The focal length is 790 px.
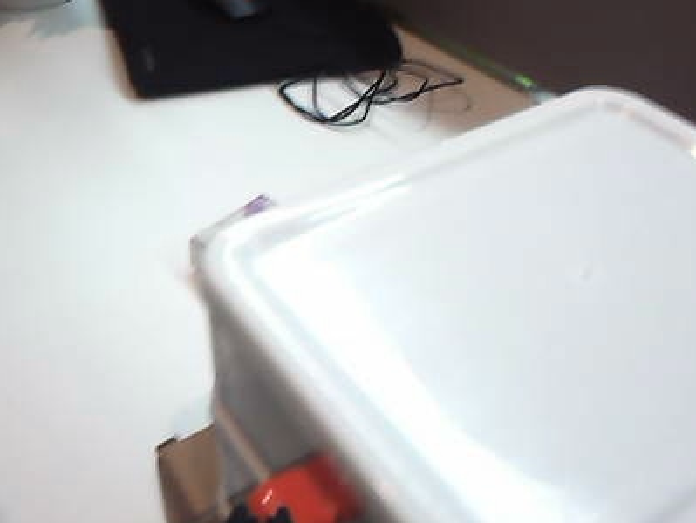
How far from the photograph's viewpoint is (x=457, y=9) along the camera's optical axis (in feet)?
2.519

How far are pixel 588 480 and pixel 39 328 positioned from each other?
43.1 centimetres

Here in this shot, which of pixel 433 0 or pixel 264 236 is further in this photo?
pixel 433 0

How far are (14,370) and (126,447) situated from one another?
0.313 ft

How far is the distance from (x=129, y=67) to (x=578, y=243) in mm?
622

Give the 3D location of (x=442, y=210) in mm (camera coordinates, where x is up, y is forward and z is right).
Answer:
(14, 220, 26)

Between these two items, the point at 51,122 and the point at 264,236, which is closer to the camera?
the point at 264,236

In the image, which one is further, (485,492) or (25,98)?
(25,98)

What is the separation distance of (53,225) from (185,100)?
0.663ft

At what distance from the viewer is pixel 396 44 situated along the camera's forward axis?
814mm

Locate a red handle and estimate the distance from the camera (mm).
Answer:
[302, 494], 181 mm

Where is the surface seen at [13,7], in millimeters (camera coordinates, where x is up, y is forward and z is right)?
(279, 861, -368)

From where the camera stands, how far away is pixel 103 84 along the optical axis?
2.465ft

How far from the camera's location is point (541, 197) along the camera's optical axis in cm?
22.7

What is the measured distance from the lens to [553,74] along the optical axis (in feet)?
2.329

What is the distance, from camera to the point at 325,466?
18.2 cm

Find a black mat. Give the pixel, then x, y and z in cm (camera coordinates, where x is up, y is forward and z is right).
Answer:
(180, 49), at (20.8, 76.8, -16.4)

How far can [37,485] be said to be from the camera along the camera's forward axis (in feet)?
1.402

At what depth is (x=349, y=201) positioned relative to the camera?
22.0cm
